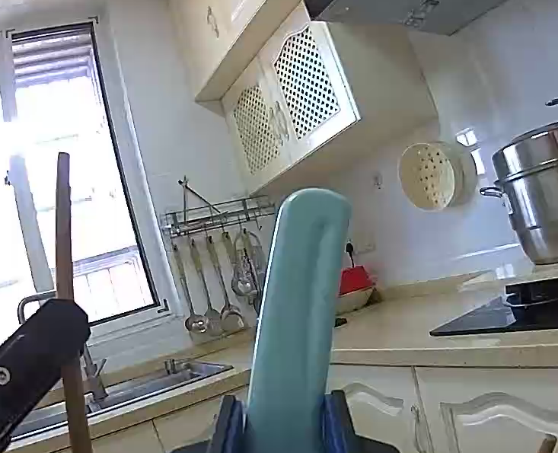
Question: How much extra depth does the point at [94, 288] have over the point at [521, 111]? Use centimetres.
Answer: My estimate is 56 cm.

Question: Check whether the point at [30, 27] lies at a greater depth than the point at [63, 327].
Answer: yes

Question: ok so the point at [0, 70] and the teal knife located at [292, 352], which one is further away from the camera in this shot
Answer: The more distant is the point at [0, 70].

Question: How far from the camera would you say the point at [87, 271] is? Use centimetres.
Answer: 169 cm from the camera.

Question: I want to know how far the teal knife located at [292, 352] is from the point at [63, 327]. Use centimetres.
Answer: I'd say 7 cm.

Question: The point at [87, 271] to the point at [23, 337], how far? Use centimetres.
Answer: I'd say 171 cm.

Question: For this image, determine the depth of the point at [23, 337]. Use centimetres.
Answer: It's roughly 12 cm from the lens.

